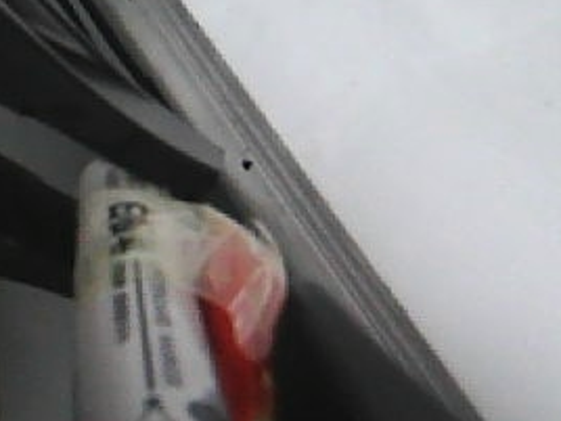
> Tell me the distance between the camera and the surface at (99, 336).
I'd say 4.2 inches.
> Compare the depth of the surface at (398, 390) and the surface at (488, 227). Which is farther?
I think the surface at (488, 227).
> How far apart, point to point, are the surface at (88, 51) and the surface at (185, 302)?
About 2.5 inches apart.
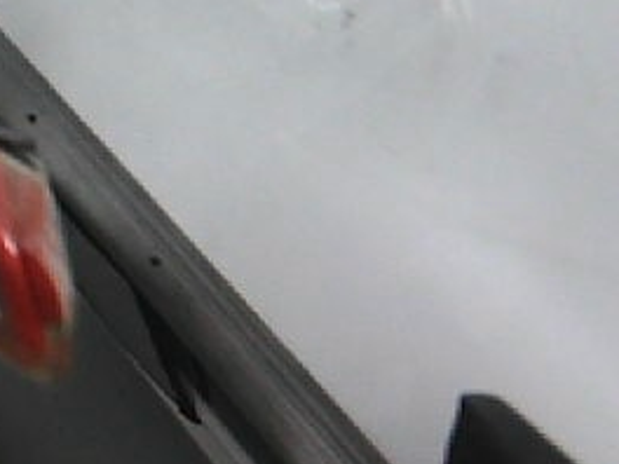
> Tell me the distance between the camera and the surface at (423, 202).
I'd say 10.1 inches.
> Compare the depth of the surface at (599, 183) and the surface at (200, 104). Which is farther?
I think the surface at (200, 104).
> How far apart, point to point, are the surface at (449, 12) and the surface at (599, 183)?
About 2.0 inches apart.
